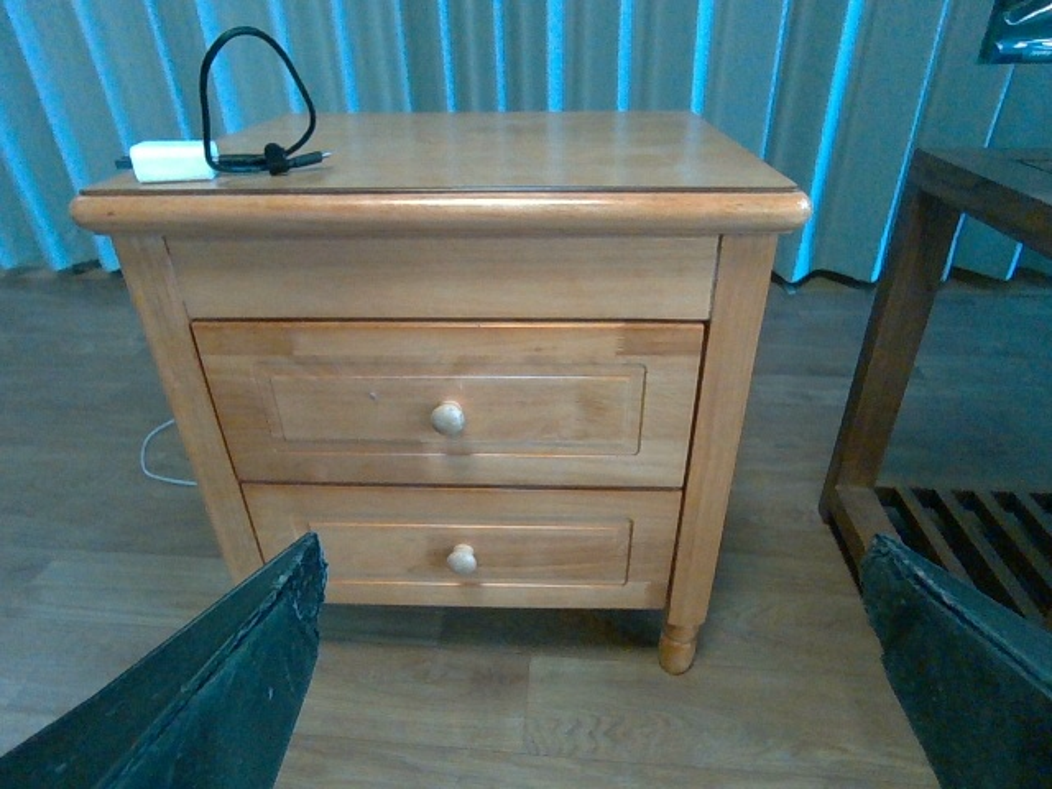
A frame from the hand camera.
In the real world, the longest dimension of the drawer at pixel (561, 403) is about 0.367 meters.
